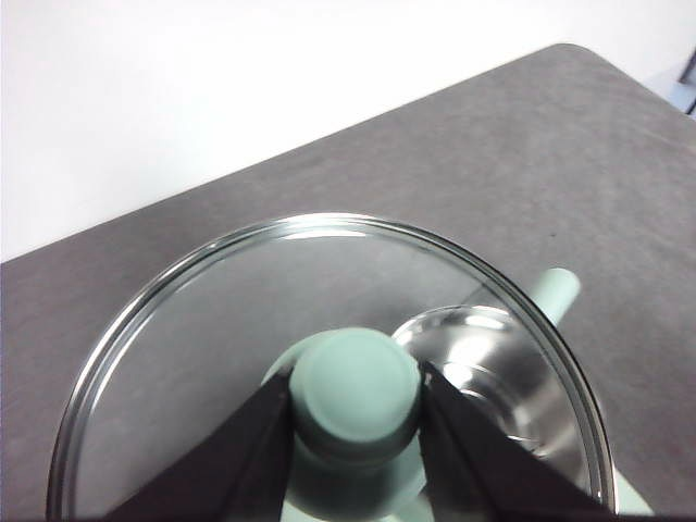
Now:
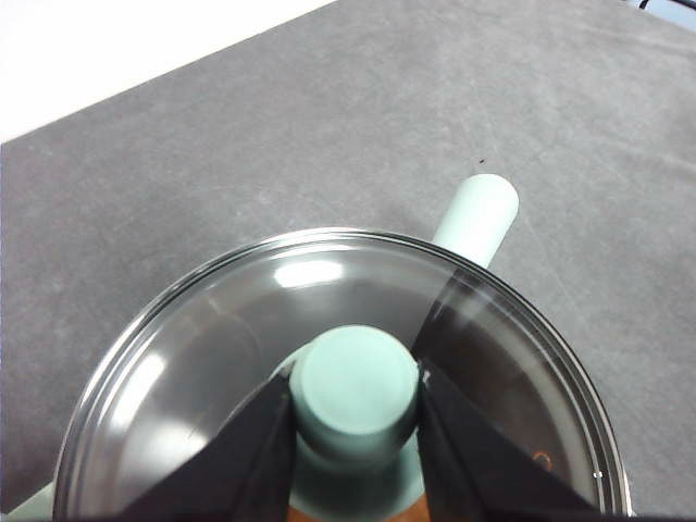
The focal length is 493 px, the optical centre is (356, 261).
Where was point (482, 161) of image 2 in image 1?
[553, 235]
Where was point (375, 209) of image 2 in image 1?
hidden
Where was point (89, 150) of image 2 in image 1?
[282, 189]
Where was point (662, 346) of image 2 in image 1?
[658, 387]
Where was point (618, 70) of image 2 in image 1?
[667, 174]
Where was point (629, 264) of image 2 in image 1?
[646, 328]
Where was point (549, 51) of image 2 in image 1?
[616, 150]
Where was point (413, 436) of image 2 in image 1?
moved
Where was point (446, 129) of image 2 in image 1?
[529, 206]
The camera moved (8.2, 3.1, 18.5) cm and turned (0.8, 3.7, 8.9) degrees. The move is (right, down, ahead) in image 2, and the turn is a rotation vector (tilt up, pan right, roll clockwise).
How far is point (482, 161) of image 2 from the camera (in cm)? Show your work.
Match in image 1: (553, 235)
Lens distortion: small
With the camera's turn undone = (553, 235) rotated by (-0.8, -3.7, -8.9) degrees = (511, 215)
Disparity in y = 215 − 161 = 54 px
Pixels from centre = 215 − 261 = -46 px
Depth = (focal length × move down − pixels from centre × move ahead) ÷ disparity = (493 × 3.1 − (-46) × 18.5) ÷ 54 = (1528.3 − (-851)) ÷ 54 = 2379.3 ÷ 54 = 44.1 cm
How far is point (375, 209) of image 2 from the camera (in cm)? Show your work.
Match in image 1: hidden, so can't triangulate
Depth ≈ 39.4 cm
